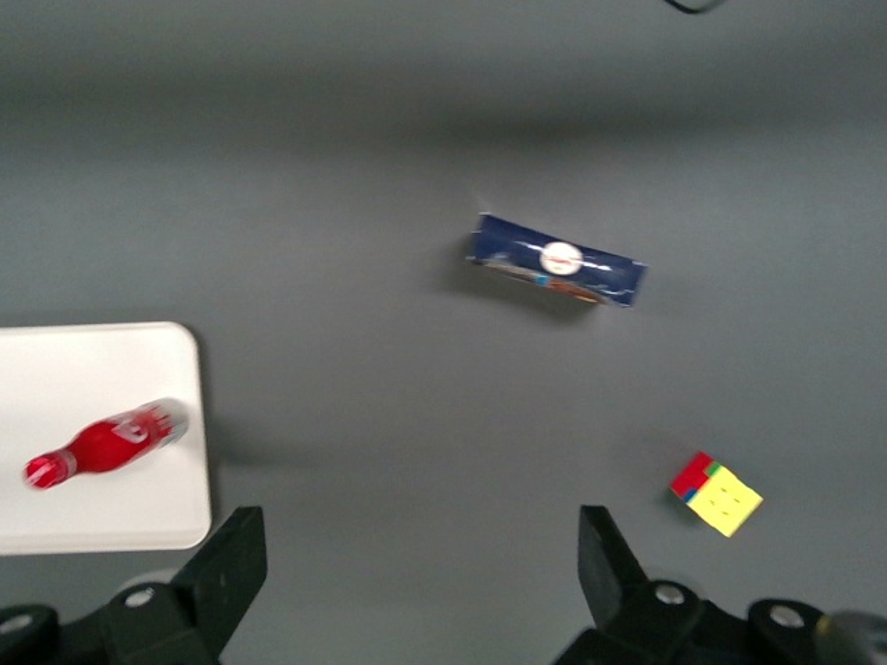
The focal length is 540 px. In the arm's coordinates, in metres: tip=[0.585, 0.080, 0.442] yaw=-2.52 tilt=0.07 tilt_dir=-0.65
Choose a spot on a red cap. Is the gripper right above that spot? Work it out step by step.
Red cap: at (47, 470)
Where the gripper would land: (452, 353)
Gap right in the image ≈ -0.335 m
Gap up in the image ≈ -0.075 m
Image right, in the arm's axes = (cos(yaw), sin(yaw)) = (cos(-2.52), sin(-2.52)) = (-0.813, -0.582)
Image up, in the arm's axes = (-sin(yaw), cos(yaw)) = (0.582, -0.813)
Move = gap right × image right + gap up × image up = -0.335 × (-0.813, -0.582) + (-0.075) × (0.582, -0.813) = (0.229, 0.256) m
Target = tip + move = (0.585, 0.080) + (0.229, 0.256) = (0.814, 0.336) m
Length of the move = √(0.229² + 0.256²) = 0.343 m
Lined up (within 0.02 m)? 0.343 ≥ 0.02, so no
